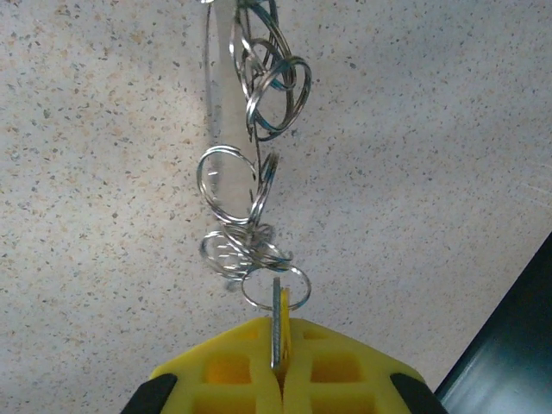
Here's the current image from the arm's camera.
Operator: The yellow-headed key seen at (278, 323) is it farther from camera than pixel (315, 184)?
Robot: no
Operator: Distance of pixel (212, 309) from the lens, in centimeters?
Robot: 28.4
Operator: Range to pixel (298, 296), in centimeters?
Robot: 31.7
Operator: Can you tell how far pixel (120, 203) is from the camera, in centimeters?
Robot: 22.0
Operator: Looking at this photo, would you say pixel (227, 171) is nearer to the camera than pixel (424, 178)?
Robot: yes
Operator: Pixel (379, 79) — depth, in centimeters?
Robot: 25.8
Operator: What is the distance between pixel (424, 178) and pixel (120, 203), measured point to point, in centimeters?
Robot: 26.4
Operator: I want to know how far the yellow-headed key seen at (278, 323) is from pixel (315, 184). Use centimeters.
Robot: 20.6
